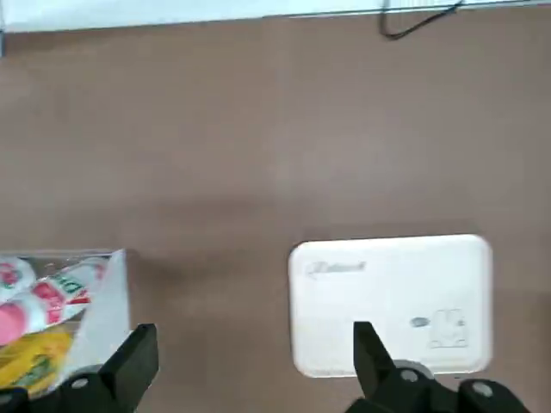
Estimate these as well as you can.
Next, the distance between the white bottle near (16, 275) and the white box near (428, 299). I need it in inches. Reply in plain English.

Roughly 25.0 in in a straight line.

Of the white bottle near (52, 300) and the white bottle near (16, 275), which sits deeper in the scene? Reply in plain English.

That's the white bottle near (16, 275).

